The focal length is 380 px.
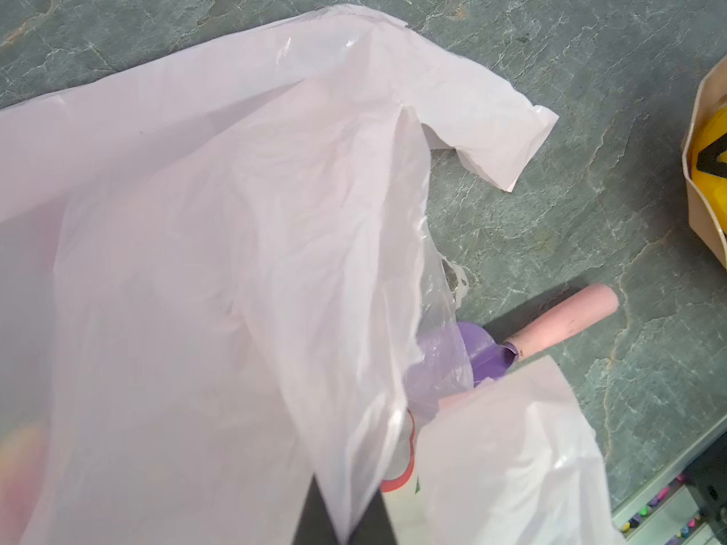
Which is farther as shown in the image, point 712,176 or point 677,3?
point 677,3

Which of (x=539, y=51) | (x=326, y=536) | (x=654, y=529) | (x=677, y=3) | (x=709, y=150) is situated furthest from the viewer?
(x=677, y=3)

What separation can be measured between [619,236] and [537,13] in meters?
0.211

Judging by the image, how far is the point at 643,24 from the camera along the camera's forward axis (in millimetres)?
403

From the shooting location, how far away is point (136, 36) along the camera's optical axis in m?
0.279

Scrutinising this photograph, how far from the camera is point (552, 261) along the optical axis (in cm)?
33.8

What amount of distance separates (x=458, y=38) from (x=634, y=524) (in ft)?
1.326

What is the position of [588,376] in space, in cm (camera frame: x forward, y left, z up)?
(33.0, -18.1, -7.8)

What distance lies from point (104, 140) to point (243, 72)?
114 millimetres

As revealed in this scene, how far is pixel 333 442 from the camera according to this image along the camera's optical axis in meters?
0.087

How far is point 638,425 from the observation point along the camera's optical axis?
1.098 ft

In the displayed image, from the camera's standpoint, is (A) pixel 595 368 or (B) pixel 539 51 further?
(B) pixel 539 51

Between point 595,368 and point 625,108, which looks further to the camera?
point 625,108

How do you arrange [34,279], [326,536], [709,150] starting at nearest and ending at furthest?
[326,536] < [34,279] < [709,150]

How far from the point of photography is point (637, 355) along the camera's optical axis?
0.344 meters

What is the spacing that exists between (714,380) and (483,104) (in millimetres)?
302

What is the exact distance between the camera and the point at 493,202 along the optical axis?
0.333 meters

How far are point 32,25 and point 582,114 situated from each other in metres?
0.468

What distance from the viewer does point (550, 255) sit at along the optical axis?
339mm

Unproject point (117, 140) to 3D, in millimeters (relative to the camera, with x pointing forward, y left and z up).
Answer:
(263, 182, 91)

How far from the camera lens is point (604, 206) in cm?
35.8

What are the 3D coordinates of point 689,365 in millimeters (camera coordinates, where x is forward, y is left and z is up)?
(354, -276, -73)

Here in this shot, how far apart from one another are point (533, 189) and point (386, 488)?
25.9cm
